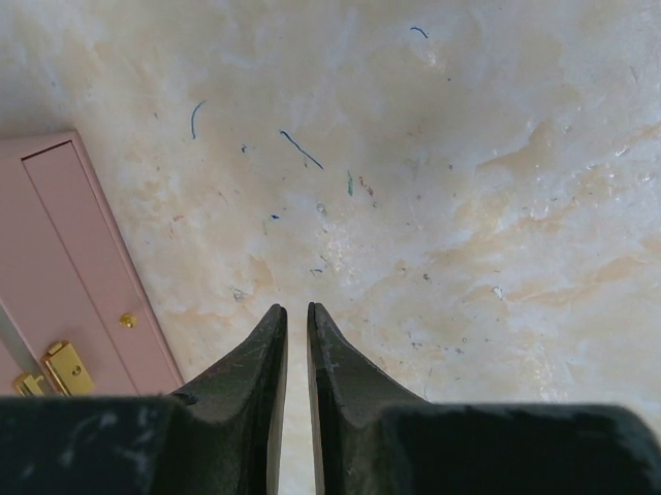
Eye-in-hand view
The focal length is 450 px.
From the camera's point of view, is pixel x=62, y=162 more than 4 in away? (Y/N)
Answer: Y.
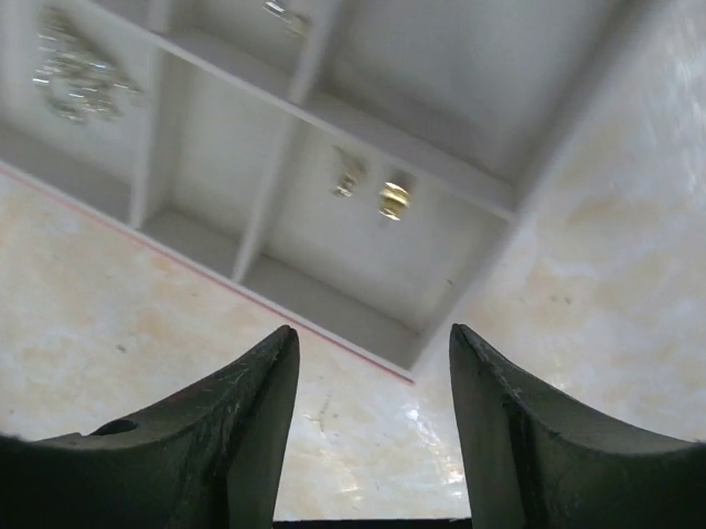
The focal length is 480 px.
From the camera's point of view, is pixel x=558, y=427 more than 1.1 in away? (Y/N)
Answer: Y.
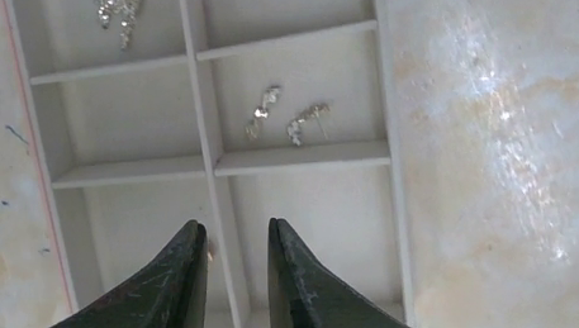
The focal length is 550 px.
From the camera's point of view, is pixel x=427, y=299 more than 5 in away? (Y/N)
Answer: Y.
